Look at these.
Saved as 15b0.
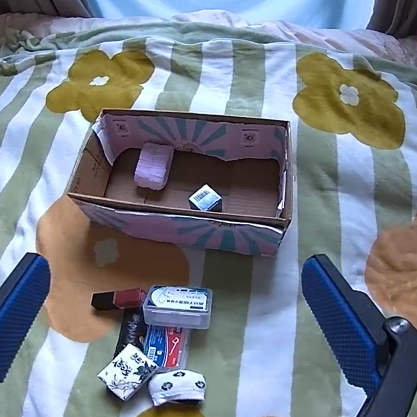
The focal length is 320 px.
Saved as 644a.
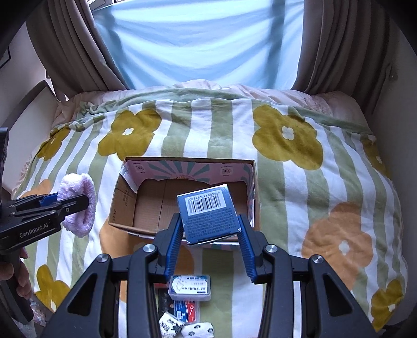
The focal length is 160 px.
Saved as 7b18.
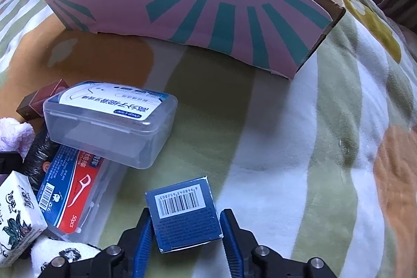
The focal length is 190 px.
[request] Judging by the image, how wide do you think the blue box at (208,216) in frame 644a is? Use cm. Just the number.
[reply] 3.7
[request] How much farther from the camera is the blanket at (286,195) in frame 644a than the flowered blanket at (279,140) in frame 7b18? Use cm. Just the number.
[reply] 23.9
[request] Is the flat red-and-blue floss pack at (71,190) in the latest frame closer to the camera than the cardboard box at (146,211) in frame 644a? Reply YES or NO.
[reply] YES
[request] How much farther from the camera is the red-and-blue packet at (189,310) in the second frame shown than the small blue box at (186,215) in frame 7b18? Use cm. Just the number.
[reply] 15.0
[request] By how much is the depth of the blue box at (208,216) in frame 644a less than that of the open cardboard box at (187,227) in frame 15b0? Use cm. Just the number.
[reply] 33.0
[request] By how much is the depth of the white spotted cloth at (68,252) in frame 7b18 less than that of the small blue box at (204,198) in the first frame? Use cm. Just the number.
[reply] 39.5
